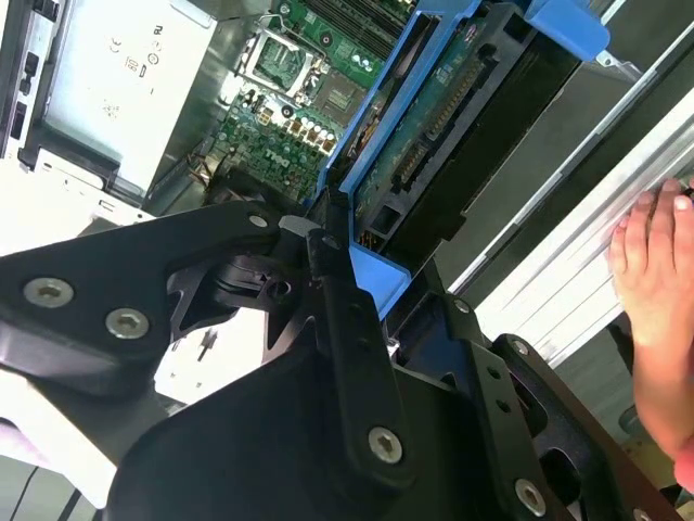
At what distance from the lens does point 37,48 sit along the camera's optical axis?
0.256m

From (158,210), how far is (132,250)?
0.274 m

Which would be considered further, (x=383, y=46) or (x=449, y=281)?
(x=383, y=46)

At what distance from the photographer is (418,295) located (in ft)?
0.424

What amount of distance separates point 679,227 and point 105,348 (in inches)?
20.89

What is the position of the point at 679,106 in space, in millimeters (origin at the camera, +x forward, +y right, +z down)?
(424, 334, -151)

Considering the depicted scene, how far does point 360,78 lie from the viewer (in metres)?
0.400

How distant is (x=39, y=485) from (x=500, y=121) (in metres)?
1.488

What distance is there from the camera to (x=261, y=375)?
0.074m

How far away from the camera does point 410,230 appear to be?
12.9 centimetres

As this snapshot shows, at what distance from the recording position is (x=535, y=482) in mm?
71

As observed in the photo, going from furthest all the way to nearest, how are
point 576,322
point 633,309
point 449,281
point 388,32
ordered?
point 576,322 → point 633,309 → point 388,32 → point 449,281

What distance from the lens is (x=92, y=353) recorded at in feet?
0.199

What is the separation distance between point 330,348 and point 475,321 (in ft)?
0.185

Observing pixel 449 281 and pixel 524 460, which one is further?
pixel 449 281

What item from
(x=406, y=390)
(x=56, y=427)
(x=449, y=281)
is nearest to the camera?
(x=56, y=427)

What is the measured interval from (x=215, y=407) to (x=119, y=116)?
28.1 centimetres

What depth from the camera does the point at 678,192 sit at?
44.4cm

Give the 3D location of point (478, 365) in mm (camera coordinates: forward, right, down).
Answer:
(93, 29, 23)

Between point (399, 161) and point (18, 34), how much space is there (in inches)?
10.29

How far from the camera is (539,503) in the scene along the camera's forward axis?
67 mm

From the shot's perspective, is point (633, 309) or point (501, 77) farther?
point (633, 309)

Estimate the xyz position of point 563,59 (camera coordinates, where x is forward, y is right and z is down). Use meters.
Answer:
(0.104, 0.053, -0.049)
